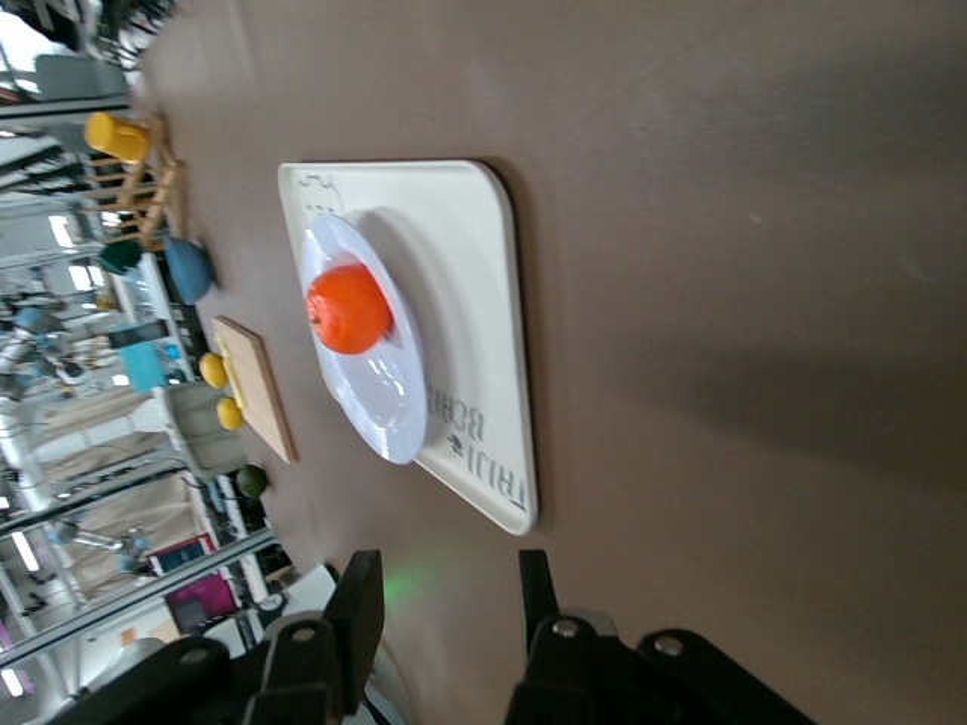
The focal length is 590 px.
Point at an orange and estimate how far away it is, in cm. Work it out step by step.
Location: (346, 311)
Opposite edges: (327, 270), (366, 349)
Span in the image = sqrt((366 - 327)^2 + (349 - 270)^2) = 88 px
True span: about 7.2 cm
Distance = focal length * true span / span in the image = 590 * 7.2 / 88 = 48.3 cm
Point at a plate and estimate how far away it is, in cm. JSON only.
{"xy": [392, 422], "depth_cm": 54.4}
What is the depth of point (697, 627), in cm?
32.0
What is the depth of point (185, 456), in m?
2.24
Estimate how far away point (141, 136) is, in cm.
106.0
